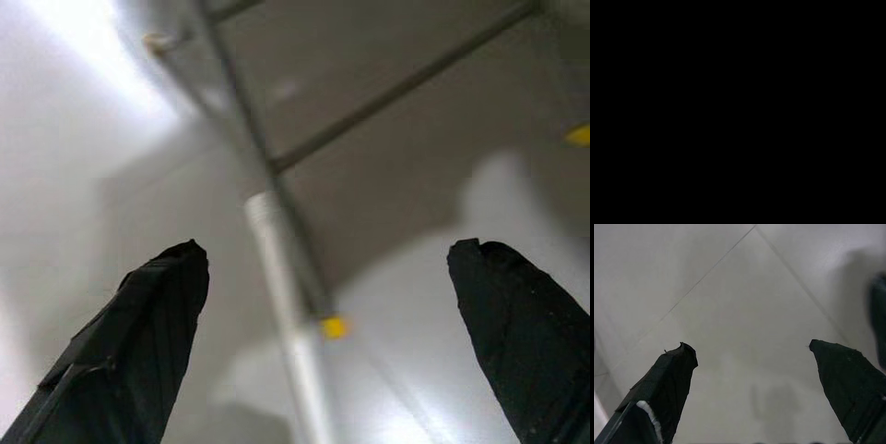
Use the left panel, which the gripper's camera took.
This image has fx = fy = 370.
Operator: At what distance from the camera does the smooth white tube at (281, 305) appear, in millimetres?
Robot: 502
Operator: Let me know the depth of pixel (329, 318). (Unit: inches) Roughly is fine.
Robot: 20
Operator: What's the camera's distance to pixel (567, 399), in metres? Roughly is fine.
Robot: 0.06
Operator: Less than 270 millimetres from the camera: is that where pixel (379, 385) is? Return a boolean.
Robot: false
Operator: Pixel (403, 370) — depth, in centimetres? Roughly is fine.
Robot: 48
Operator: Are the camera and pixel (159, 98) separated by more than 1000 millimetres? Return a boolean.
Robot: false
